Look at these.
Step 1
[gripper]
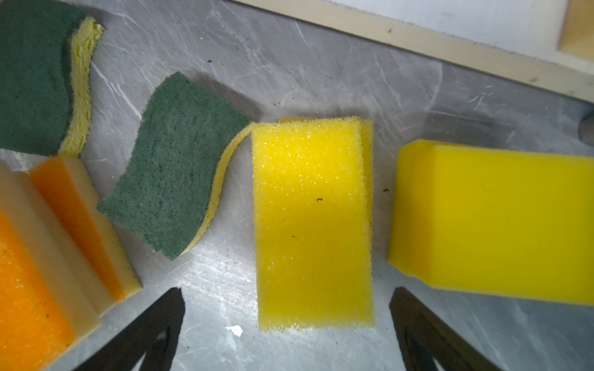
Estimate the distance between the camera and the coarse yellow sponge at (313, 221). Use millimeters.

123

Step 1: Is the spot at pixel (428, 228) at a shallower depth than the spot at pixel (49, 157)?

yes

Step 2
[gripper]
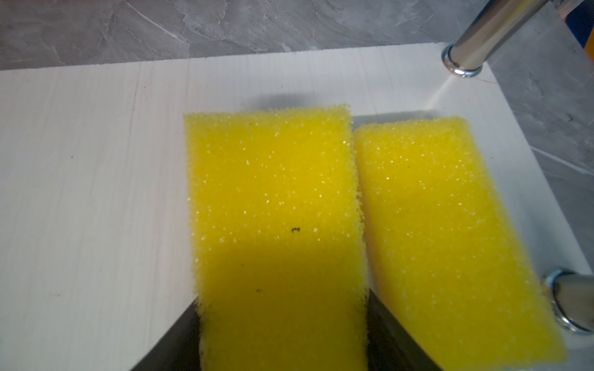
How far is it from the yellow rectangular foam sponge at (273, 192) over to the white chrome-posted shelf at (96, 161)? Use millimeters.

127

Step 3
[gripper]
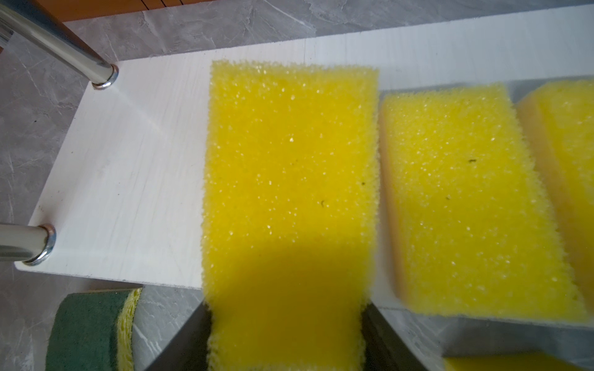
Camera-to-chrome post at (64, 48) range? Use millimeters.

183

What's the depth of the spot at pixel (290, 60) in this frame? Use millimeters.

184

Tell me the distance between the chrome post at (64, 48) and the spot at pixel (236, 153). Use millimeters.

228

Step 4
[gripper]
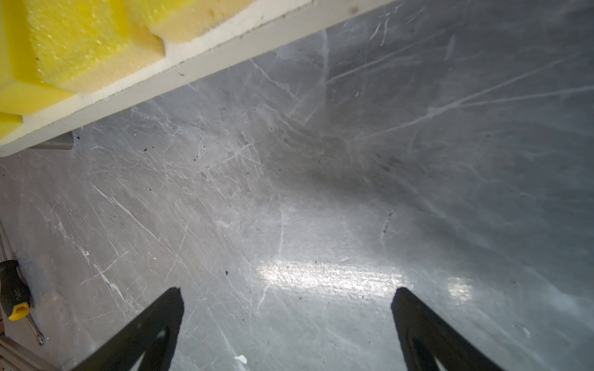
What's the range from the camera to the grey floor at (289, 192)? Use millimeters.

152

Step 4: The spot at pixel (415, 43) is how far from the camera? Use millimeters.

114

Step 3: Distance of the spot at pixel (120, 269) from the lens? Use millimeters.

152

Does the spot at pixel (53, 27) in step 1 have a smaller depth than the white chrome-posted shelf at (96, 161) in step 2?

no

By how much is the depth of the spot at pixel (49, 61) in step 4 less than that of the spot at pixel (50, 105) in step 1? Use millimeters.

53

